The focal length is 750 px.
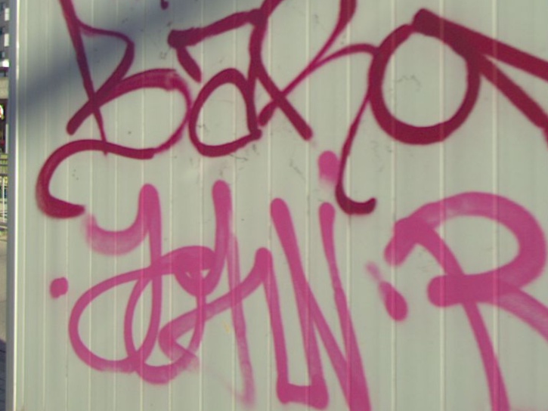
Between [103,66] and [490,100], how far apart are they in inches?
33.9

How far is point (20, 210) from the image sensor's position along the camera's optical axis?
13156 mm

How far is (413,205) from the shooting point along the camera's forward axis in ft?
58.6

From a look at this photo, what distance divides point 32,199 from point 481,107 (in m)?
16.0

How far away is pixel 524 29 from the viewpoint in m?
1.30

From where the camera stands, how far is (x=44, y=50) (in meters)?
1.87

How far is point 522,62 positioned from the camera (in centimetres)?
130

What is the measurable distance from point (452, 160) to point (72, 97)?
46242 millimetres

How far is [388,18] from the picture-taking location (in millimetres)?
1358

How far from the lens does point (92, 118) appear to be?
178 cm

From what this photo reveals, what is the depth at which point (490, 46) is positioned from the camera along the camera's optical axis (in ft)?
4.26

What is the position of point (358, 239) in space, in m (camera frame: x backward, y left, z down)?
(-9.71, -1.02, 0.39)

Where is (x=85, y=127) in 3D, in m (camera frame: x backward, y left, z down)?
(-1.99, 0.51, -0.20)

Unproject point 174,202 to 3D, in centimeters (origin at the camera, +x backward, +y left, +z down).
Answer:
(-878, 117, -3)

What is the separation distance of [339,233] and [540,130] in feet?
27.6

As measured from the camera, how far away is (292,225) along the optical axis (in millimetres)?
9314
